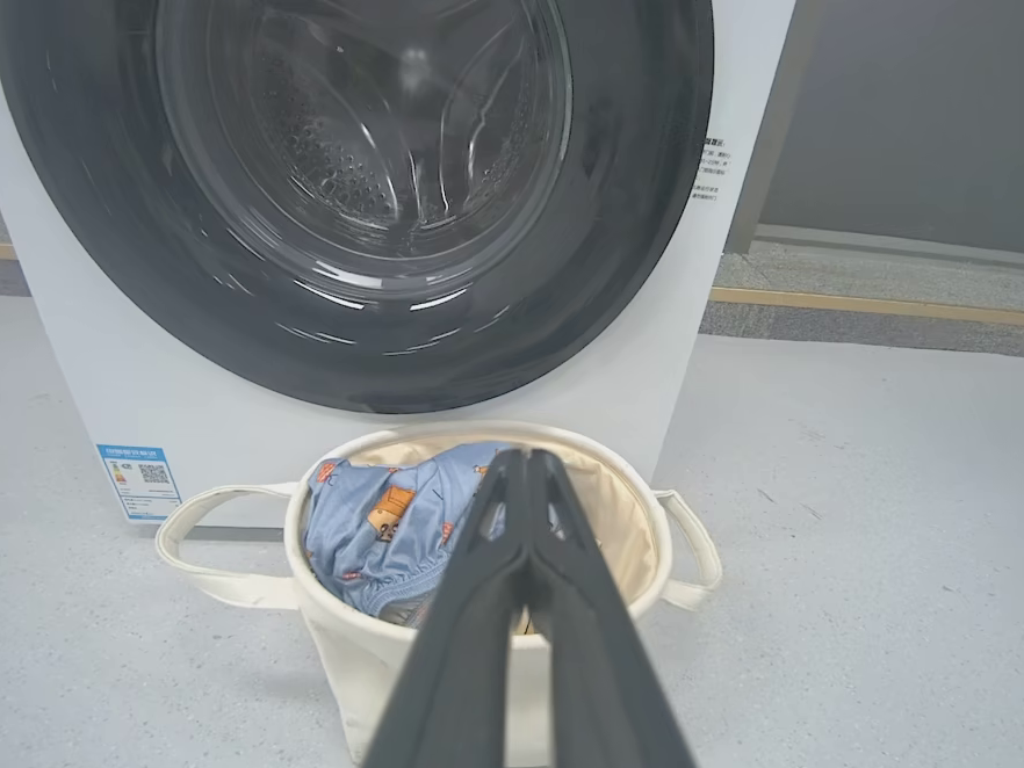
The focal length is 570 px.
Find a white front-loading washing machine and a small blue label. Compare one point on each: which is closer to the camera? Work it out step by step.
White front-loading washing machine: pixel (368, 204), depth ≈ 49.3 cm
Small blue label: pixel (136, 465), depth ≈ 59.7 cm
Depths: 49.3 < 59.7
Answer: white front-loading washing machine
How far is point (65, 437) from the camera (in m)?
0.805
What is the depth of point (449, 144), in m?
0.466
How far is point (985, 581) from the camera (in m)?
0.764
